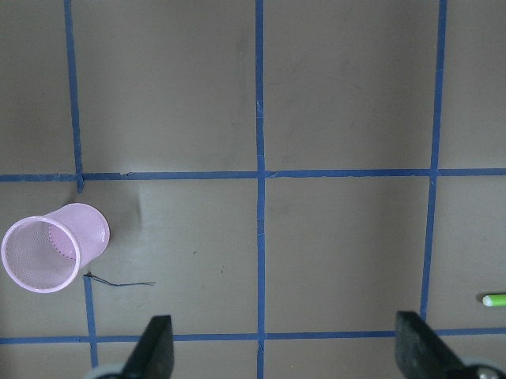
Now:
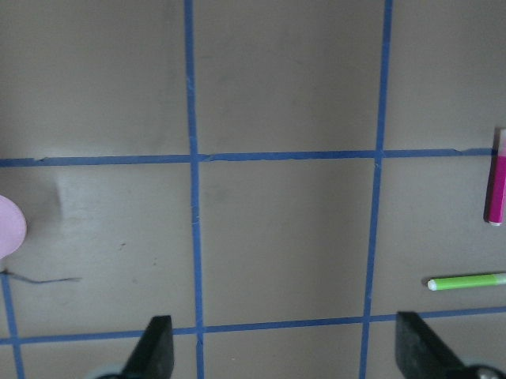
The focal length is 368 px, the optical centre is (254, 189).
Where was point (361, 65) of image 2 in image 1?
[417, 89]
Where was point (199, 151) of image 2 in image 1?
[266, 168]
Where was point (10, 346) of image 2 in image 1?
[88, 344]
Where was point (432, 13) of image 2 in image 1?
[484, 41]
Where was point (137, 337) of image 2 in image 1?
[203, 341]
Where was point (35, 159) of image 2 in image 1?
[121, 174]
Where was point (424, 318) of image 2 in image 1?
[480, 334]
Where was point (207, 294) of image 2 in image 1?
[268, 302]
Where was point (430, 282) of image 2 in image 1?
[485, 298]
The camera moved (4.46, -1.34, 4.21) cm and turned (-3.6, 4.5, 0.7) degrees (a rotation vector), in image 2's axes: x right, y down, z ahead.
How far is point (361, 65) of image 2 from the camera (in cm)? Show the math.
In image 1: (417, 89)
Lens distortion: small
Corrected for the turn = (417, 89) rotated by (3.6, -4.5, -0.7) degrees = (385, 65)
Disparity in x = 385 - 361 = 24 px
Pixels from centre = 385 - 254 = 131 px
Depth = (focal length × move right - pixels from centre × move ahead) / disparity = (368 × 4.46 - 131 × 4.21) / 24 = (1641.28 - 551.51) / 24 = 1089.77 / 24 = 45.4 cm
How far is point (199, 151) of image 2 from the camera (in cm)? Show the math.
In image 1: (266, 168)
Lens distortion: small
Corrected for the turn = (266, 168) rotated by (3.6, -4.5, -0.7) degrees = (237, 145)
Disparity in x = 237 - 199 = 38 px
Pixels from centre = 237 - 254 = -17 px
Depth = (focal length × move right - pixels from centre × move ahead) / disparity = (368 × 4.46 - (-17) × 4.21) / 38 = (1641.28 - (-71.57)) / 38 = 1712.85 / 38 = 45.1 cm
